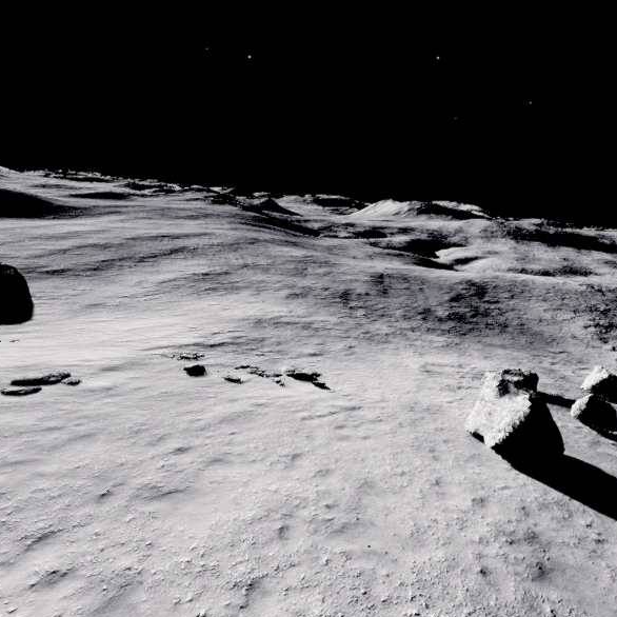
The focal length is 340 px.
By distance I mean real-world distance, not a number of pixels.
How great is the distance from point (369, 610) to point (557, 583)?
4060mm

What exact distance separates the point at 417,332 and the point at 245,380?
26.8 m

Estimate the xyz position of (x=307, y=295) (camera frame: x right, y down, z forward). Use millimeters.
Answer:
(-63, -1861, 47569)

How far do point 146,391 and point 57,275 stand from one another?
50.7 m

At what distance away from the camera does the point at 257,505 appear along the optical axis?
7891mm

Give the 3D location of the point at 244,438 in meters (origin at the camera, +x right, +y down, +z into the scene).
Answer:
(-2.03, 4.16, 10.89)

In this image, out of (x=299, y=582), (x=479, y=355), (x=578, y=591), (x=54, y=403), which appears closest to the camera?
(x=299, y=582)

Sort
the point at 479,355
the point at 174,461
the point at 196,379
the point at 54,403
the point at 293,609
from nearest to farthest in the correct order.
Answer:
the point at 293,609, the point at 174,461, the point at 54,403, the point at 196,379, the point at 479,355

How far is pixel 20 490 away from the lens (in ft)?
25.1

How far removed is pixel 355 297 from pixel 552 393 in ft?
96.2

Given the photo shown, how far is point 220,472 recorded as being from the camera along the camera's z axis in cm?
903

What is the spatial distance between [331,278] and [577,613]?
176 feet

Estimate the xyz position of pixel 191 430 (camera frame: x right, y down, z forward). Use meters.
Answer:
(-3.83, 3.97, 11.13)

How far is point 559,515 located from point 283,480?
7.20 m

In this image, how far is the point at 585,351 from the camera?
4036 centimetres

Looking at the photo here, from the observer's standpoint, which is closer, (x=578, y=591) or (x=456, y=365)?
(x=578, y=591)

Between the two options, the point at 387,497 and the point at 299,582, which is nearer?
the point at 299,582

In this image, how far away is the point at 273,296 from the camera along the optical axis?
150ft

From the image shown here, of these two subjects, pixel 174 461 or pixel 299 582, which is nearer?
pixel 299 582

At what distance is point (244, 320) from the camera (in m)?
32.1

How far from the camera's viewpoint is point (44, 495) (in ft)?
24.9

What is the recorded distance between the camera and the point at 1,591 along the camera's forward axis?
5.48 metres

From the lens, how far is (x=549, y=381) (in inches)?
1047
